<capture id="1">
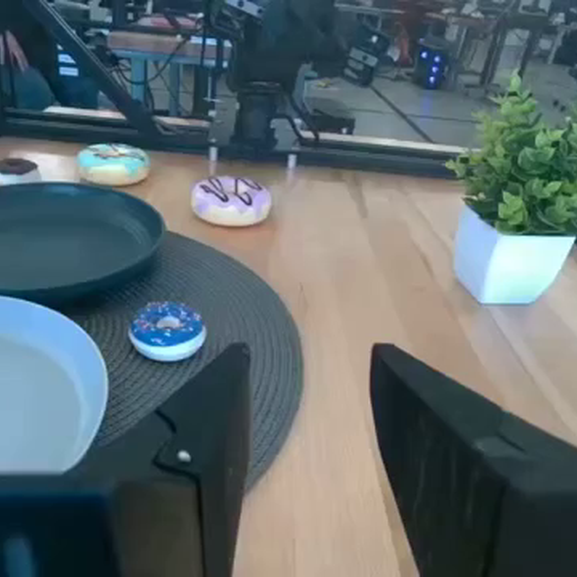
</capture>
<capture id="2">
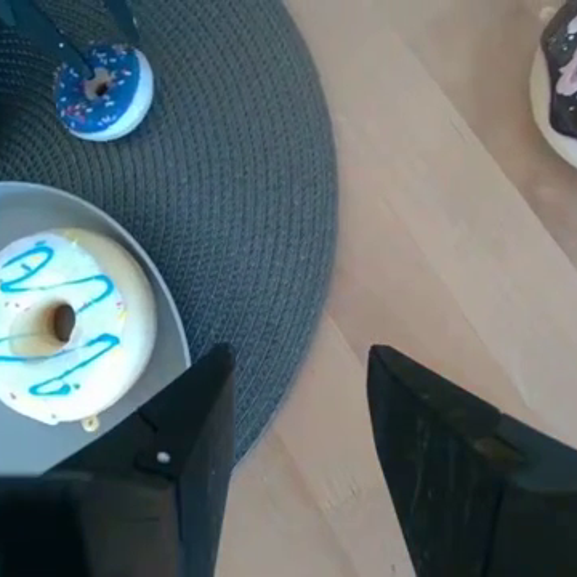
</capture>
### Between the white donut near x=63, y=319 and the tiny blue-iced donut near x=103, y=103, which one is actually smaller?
the tiny blue-iced donut

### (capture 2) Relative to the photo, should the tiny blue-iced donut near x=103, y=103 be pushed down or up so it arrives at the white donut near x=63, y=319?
down

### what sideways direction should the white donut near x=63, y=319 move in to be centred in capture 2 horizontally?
right

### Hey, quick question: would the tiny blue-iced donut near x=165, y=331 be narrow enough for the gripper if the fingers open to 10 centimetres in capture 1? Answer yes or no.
yes

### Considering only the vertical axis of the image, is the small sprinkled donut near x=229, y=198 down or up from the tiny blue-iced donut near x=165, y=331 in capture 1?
up

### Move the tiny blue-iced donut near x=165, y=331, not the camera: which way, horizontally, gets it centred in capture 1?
right

